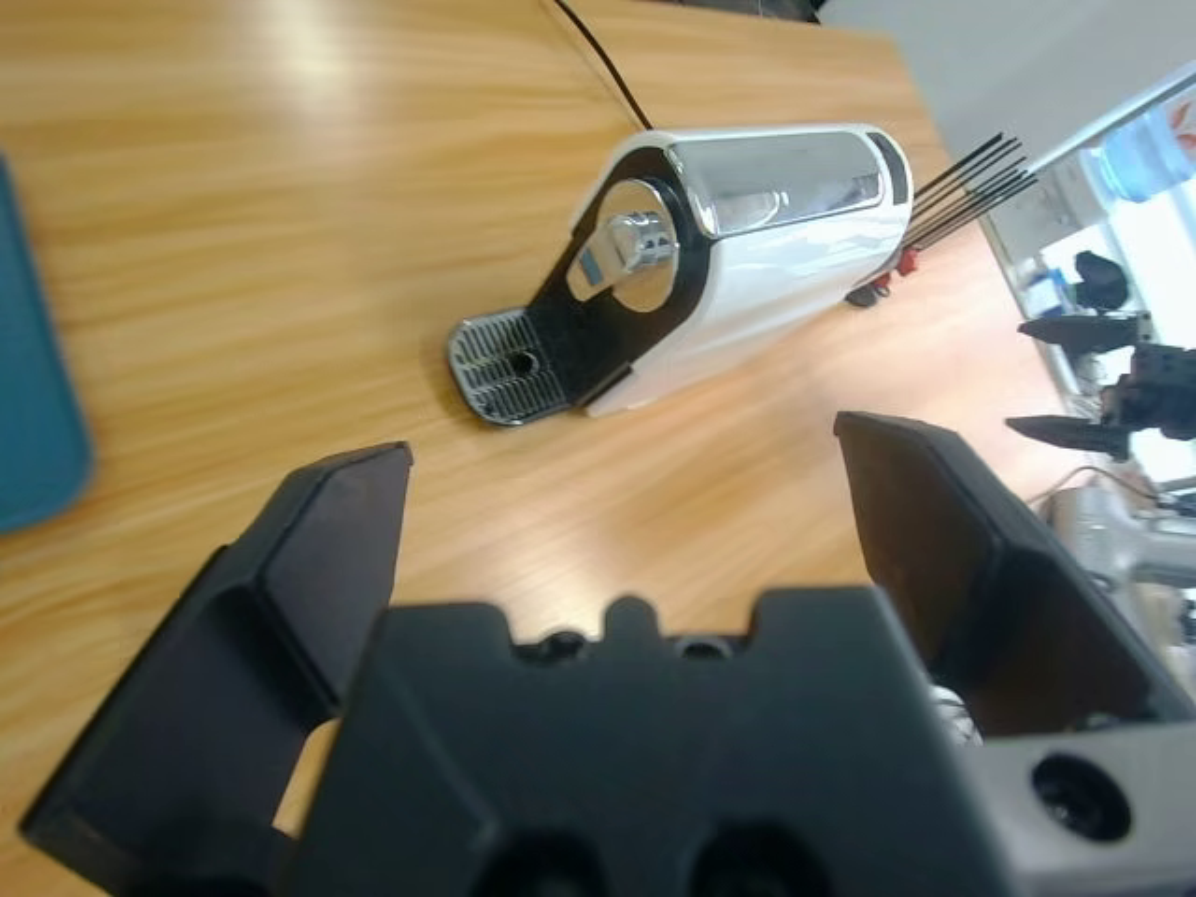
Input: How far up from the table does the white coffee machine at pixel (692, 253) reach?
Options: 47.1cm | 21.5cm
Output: 21.5cm
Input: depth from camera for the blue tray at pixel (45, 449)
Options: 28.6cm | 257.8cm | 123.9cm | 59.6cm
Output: 28.6cm
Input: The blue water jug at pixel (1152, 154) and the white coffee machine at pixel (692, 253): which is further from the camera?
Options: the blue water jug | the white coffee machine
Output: the blue water jug
